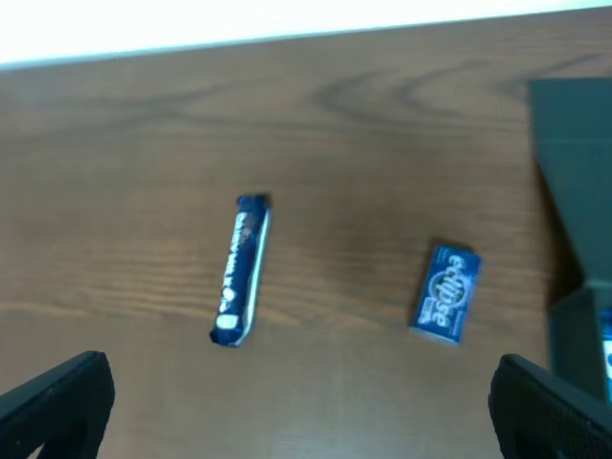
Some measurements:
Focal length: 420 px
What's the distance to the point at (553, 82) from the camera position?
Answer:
roughly 42.7 centimeters
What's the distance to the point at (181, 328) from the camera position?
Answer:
roughly 39.6 centimeters
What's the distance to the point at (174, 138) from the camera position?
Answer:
roughly 48.7 centimeters
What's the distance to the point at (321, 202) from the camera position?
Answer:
roughly 42.1 centimeters
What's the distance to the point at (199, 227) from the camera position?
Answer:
roughly 43.5 centimeters
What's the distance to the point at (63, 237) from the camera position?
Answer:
roughly 46.1 centimeters
